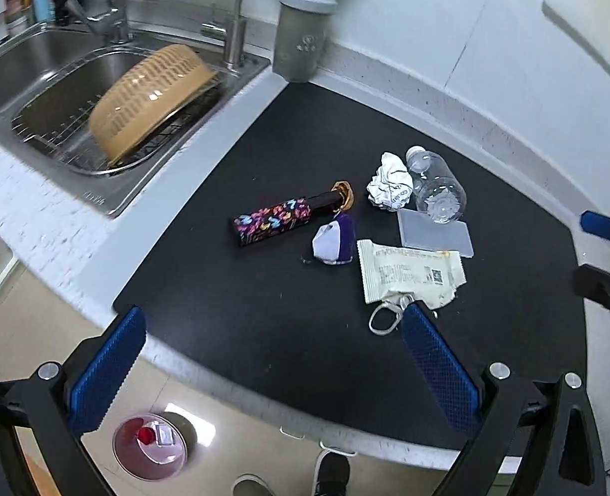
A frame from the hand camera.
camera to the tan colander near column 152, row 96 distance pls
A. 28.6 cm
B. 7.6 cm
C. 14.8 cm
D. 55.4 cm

A

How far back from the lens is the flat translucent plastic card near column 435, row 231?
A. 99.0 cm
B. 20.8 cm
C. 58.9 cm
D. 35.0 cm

D

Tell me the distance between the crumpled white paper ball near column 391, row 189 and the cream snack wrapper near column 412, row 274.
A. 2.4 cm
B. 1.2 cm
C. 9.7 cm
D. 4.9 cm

C

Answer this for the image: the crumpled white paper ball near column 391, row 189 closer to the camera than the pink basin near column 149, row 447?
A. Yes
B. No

A

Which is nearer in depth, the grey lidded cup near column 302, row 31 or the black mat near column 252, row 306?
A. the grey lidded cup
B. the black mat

B

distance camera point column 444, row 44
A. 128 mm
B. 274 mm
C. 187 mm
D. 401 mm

D

